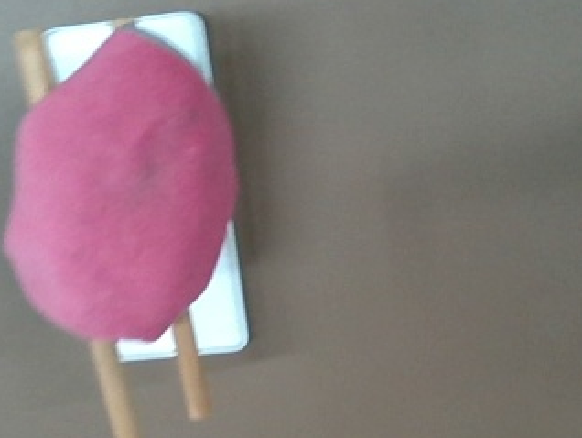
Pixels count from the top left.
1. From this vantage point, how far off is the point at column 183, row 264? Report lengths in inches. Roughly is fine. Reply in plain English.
The camera is 16 inches from the point at column 183, row 264.
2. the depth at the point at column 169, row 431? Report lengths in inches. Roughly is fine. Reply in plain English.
22 inches, roughly.
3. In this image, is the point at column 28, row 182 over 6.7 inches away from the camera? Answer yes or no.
yes
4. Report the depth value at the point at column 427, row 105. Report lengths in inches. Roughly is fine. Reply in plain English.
About 19 inches.
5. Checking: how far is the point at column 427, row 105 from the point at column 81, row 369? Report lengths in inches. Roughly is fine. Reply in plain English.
I get 13 inches.
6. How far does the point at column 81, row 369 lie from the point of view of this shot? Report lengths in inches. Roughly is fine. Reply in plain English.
Looks like 21 inches.
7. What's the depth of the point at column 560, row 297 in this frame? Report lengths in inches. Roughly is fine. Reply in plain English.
I'd estimate 21 inches.
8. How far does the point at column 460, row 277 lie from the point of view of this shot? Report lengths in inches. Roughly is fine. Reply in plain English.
20 inches from the camera.
